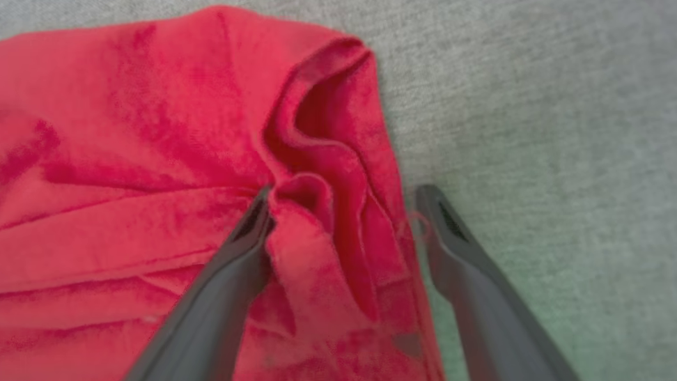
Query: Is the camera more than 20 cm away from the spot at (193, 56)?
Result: no
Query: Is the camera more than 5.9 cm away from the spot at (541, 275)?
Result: yes
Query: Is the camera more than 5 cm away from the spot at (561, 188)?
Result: yes
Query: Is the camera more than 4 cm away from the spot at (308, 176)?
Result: yes
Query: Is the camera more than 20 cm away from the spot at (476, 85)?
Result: no
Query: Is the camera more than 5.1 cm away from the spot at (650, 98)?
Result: yes
